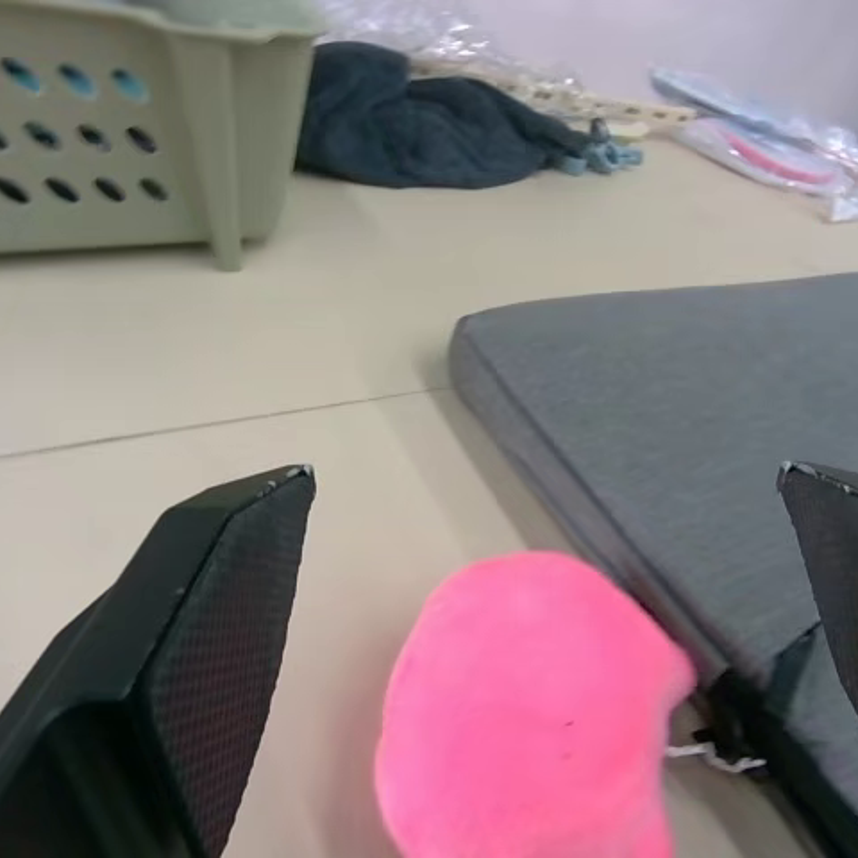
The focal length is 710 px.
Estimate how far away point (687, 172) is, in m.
0.671
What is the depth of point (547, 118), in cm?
54.3
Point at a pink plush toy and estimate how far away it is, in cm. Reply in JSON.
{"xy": [535, 692], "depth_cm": 18.1}
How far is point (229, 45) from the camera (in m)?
0.274
